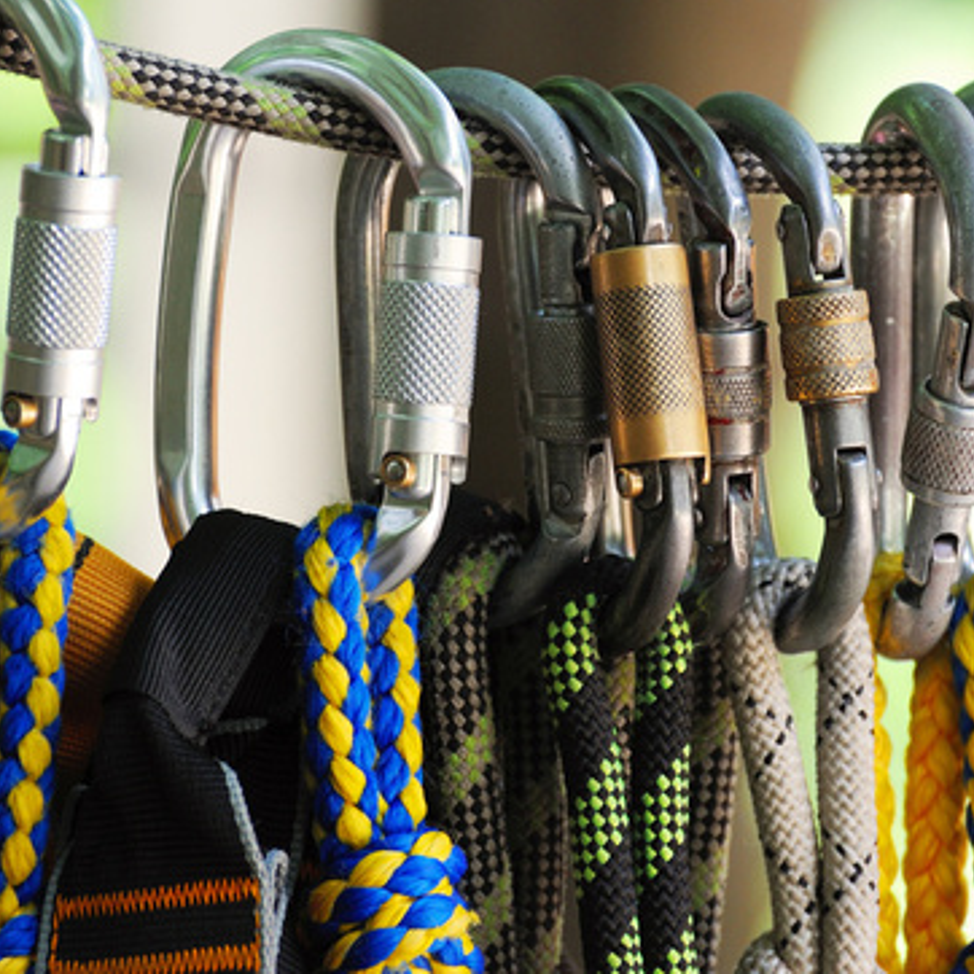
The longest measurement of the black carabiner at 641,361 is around 0.10 meters.
